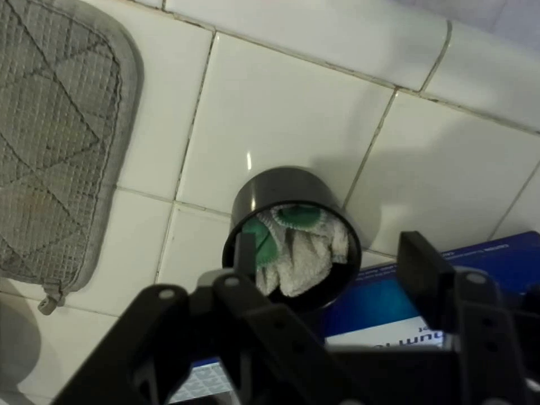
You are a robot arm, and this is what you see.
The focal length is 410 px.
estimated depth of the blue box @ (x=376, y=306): 10.9in
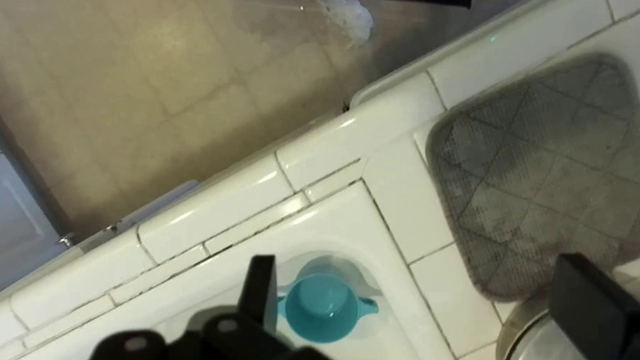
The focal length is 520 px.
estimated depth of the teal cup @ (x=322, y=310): 25.7in
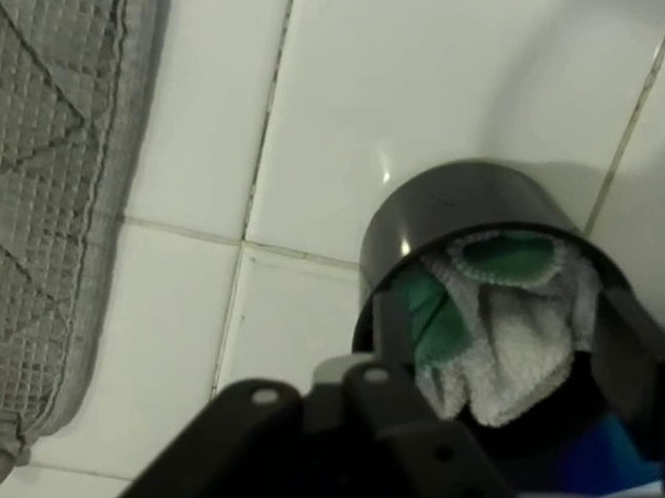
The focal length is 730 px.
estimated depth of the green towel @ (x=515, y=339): 8.4in
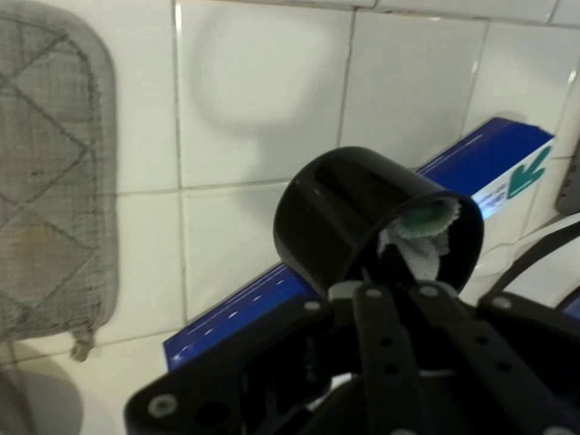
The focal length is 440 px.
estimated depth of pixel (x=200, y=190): 11.9in
